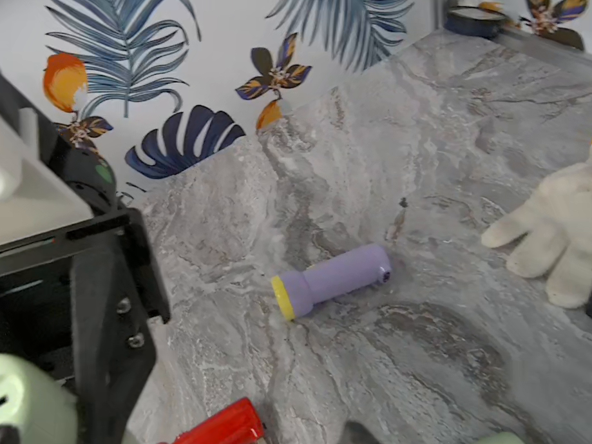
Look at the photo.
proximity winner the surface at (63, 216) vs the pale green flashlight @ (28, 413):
pale green flashlight @ (28, 413)
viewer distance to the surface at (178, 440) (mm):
390
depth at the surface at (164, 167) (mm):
761
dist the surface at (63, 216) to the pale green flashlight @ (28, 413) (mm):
96
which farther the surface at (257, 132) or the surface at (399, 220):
surface at (257, 132)
